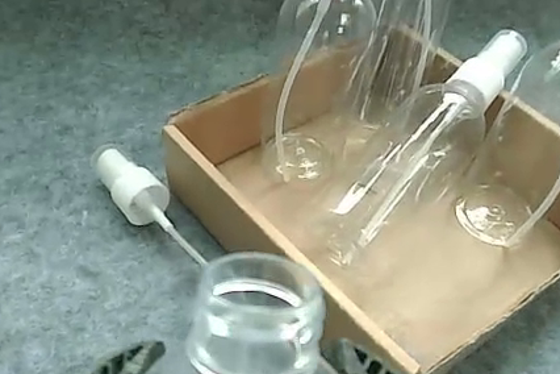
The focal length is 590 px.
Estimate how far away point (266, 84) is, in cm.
29.4
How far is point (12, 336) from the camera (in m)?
0.245
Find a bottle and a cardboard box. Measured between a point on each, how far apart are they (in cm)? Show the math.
Bottle: at (329, 17), depth ≈ 24.0 cm
Cardboard box: at (427, 295), depth ≈ 26.5 cm
Gap across the image ≈ 12.4 cm
Depth gap = 26.5 - 24.0 = 2.5 cm
Straight-line distance = √(gap across the image² + depth gap²) = √(12.4² + 2.5²) = 12.6 cm
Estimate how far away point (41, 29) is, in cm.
37.5
